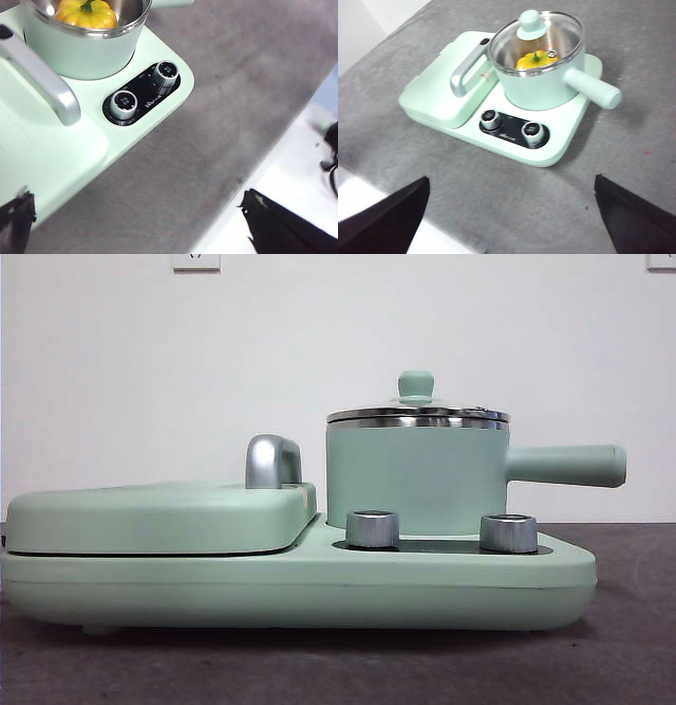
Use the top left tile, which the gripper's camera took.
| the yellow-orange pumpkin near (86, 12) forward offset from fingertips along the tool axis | 0.30 m. |
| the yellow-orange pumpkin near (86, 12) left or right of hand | Left. |
